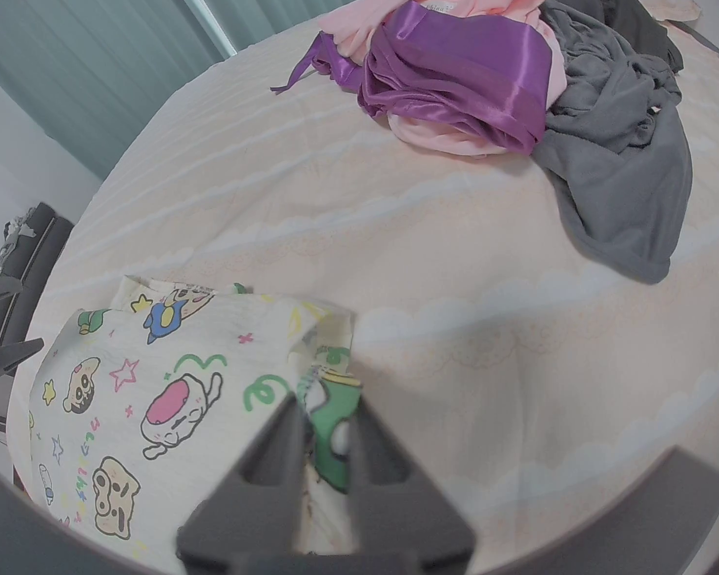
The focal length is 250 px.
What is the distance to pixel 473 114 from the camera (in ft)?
0.362

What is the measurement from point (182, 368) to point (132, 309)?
4.43 inches

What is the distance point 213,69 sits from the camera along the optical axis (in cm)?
68.2

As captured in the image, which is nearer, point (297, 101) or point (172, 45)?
point (297, 101)

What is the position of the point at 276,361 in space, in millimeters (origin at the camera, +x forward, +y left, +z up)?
(106, 36, -33)

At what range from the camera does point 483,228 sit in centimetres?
12.9

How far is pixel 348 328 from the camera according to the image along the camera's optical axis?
0.123 metres

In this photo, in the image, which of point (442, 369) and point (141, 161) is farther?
point (141, 161)

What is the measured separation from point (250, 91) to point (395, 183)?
397mm

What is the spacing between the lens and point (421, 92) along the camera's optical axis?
0.441 feet

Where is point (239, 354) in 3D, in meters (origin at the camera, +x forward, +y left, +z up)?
(0.104, 0.053, -0.031)

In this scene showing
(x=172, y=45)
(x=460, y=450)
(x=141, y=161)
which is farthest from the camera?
(x=172, y=45)

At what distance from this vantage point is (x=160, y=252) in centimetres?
20.4

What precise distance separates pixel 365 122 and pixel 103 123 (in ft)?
7.123

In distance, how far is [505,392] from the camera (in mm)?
98

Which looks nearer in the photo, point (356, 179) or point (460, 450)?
point (460, 450)

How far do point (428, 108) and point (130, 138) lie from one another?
2.203m

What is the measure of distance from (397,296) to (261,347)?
69mm

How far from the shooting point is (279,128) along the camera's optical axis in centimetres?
23.9

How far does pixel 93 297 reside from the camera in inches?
8.54

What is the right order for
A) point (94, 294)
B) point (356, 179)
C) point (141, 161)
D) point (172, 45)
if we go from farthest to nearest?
1. point (172, 45)
2. point (141, 161)
3. point (94, 294)
4. point (356, 179)

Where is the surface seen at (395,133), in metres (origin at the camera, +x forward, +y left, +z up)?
(0.176, -0.031, 0.118)

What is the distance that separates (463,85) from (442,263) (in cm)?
9.9
